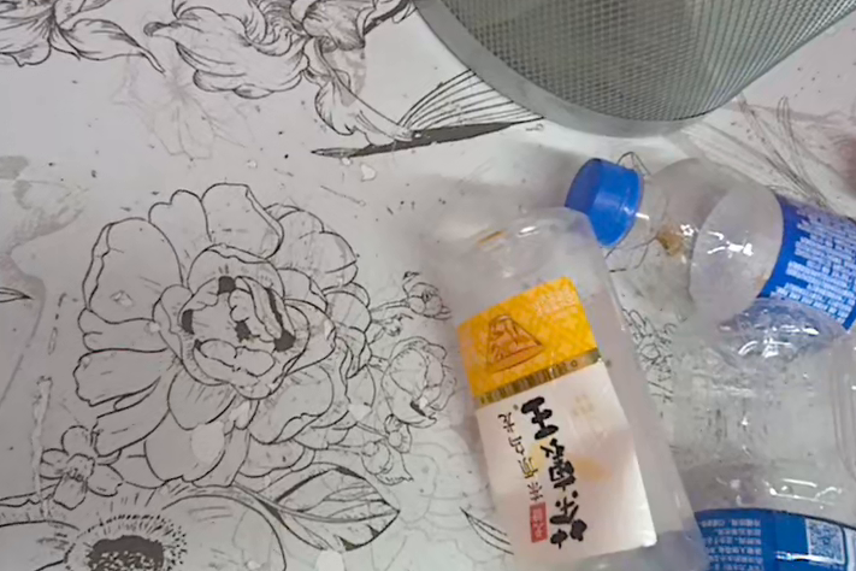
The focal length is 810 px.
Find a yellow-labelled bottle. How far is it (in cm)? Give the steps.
Position in the image: (592, 511)
Edges: (491, 492), (666, 436)
Span in pixels = √((666 - 491)² + (492 - 436)²) = 184 px
Physical span ≈ 6.4 cm
Depth = focal length · physical span / span in pixels = 810 · 6.4 / 184 = 28.2 cm
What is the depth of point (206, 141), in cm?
32.0
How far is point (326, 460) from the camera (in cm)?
29.1
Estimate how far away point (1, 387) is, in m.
0.266
